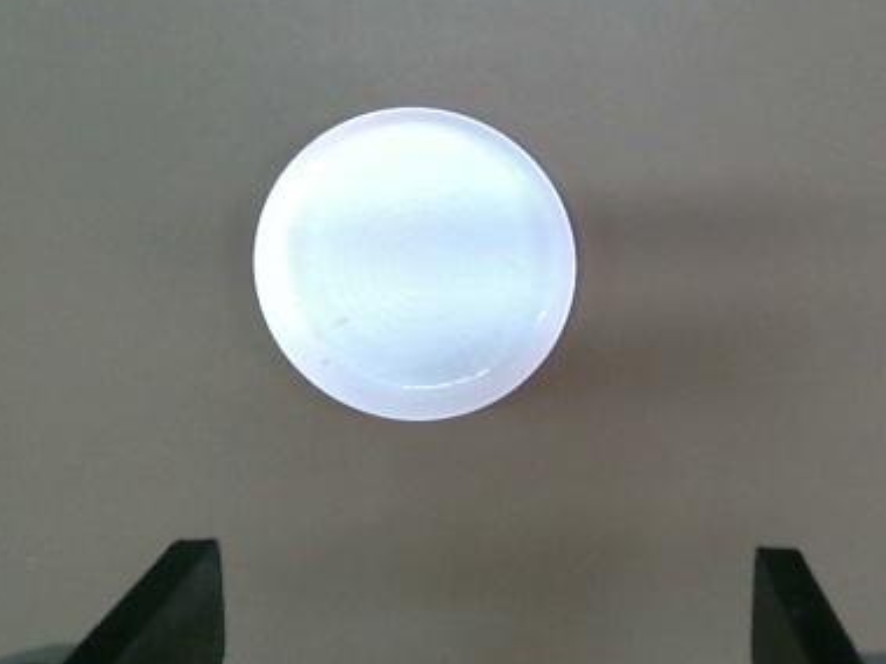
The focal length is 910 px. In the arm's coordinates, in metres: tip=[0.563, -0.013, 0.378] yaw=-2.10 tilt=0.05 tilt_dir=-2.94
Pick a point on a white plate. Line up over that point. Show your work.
White plate: pixel (417, 241)
Where the gripper would land: (509, 242)
Gap right in the image ≈ -0.054 m
Gap up in the image ≈ 0.002 m
Image right, in the arm's axes = (cos(yaw), sin(yaw)) = (cos(-2.10), sin(-2.10)) = (-0.505, -0.863)
Image up, in the arm's axes = (-sin(yaw), cos(yaw)) = (0.863, -0.505)
Move = gap right × image right + gap up × image up = -0.054 × (-0.505, -0.863) + 0.002 × (0.863, -0.505) = (0.029, 0.046) m
Target = tip + move = (0.563, -0.013) + (0.029, 0.046) = (0.592, 0.033) m
Length of the move = √(0.029² + 0.046²) = 0.054 m
Lined up before moving (within 0.02 m)? 0.054 ≥ 0.02, so no
